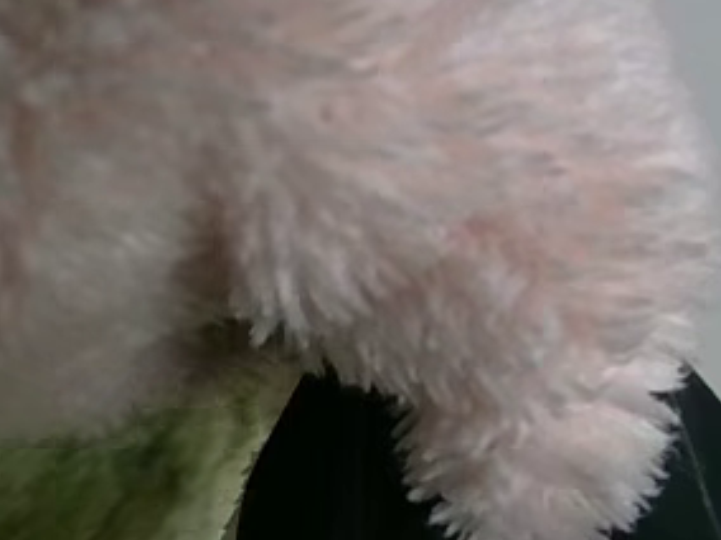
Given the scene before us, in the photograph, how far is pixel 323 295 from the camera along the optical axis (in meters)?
0.061

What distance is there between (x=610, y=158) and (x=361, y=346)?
0.019 meters

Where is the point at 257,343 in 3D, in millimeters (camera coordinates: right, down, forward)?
(-7, 5, 66)

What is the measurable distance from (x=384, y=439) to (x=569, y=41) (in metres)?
0.028

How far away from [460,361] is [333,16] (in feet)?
0.072

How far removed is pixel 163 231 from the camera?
6.2 cm

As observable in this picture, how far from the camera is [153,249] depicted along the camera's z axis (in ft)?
0.204

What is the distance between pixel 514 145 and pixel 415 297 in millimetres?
11

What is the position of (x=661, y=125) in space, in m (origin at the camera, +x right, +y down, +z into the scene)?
(0.020, -0.009, 0.064)

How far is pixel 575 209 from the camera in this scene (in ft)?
0.201

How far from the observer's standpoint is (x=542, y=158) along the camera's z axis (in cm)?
6.0

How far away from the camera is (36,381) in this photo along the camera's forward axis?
0.067 meters

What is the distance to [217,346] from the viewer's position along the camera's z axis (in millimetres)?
70

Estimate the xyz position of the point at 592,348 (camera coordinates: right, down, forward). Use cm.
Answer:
(1.4, 0.5, 6.3)

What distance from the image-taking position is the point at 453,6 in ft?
0.190

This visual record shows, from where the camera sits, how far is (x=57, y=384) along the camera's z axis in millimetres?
68

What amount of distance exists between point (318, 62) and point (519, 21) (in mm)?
13
